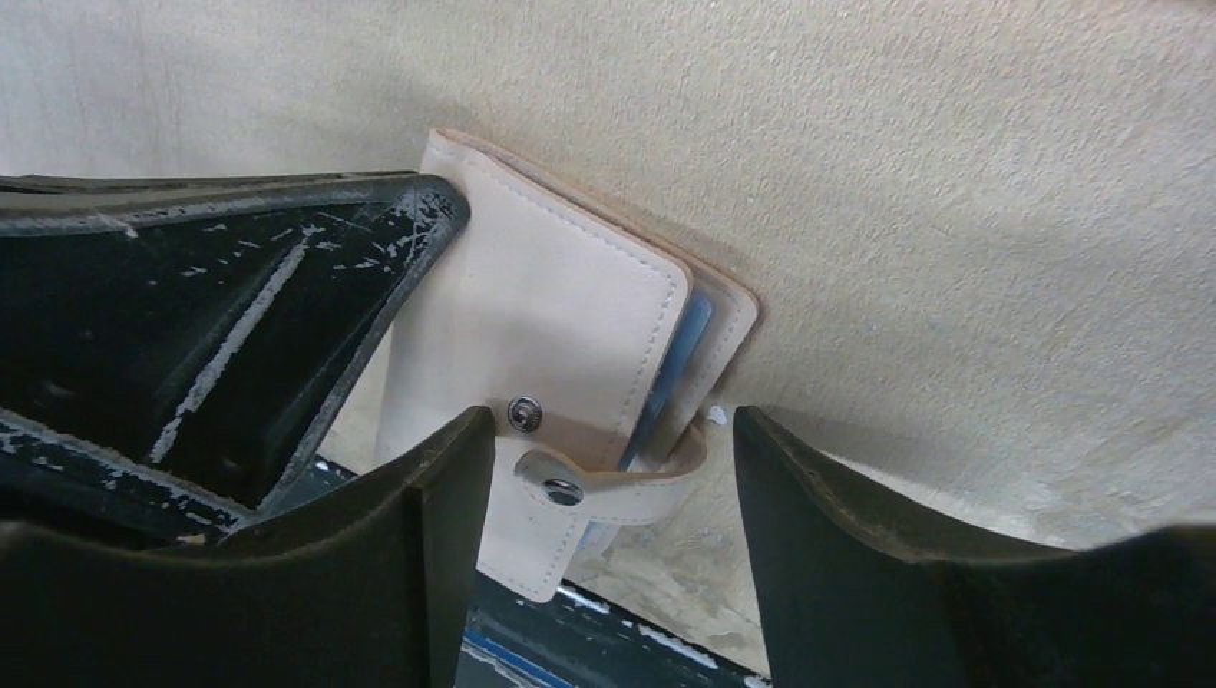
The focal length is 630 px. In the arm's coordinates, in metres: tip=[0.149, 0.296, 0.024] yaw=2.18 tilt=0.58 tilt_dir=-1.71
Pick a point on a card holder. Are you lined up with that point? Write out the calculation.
Card holder: at (534, 330)
Going straight down, the gripper lands at: (612, 417)
Error right in the picture: about -0.019 m
Error up in the picture: about 0.020 m
Picture right, in the arm's axes = (cos(yaw), sin(yaw)) = (cos(2.18), sin(2.18)) = (-0.572, 0.820)
Picture up, in the arm's axes = (-sin(yaw), cos(yaw)) = (-0.820, -0.572)
Move = error right * picture right + error up * picture up = -0.019 * (-0.572, 0.820) + 0.020 * (-0.820, -0.572) = (-0.006, -0.027) m
Target = tip + move = (0.149, 0.296) + (-0.006, -0.027) = (0.143, 0.269) m
Length of the move = sqrt((-0.006)^2 + (-0.027)^2) = 0.028 m
Lined up (within 0.02 m)? 0.028 >= 0.02, so no
